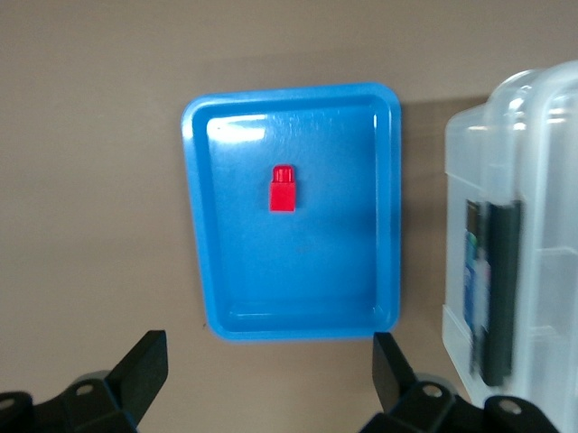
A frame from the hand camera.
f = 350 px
In the camera image, which side of the tray @ (x=199, y=226) is the gripper on: left or right?

Right.

I need the gripper to get closer to the tray @ (x=199, y=226). In the image, should it go down or up?

Up.

